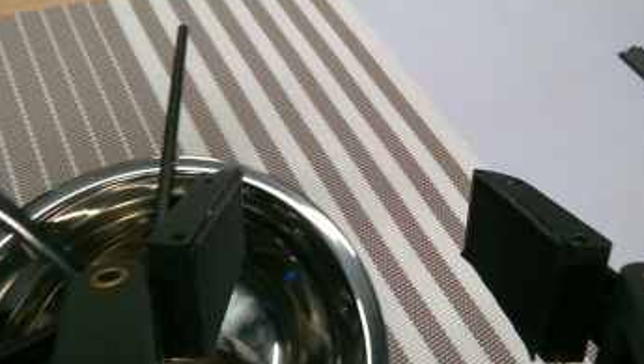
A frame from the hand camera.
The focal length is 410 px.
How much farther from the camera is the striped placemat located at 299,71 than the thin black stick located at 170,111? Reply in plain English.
Depth difference is 0.093m.
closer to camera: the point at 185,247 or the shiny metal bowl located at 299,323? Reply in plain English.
Pretty sure it's the point at 185,247.
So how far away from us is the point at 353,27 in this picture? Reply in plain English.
It's roughly 0.276m from the lens.
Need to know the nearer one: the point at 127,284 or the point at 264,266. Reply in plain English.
It looks like the point at 127,284 is nearer.
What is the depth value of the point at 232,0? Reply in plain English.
About 0.268m from the camera.
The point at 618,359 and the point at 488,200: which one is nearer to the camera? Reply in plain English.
The point at 618,359 is in front.
